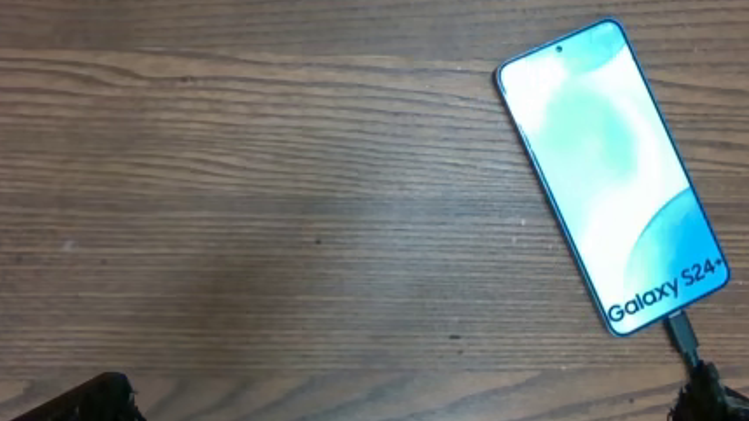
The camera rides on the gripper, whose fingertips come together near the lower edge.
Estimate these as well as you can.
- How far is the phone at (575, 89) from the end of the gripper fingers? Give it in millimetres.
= 238
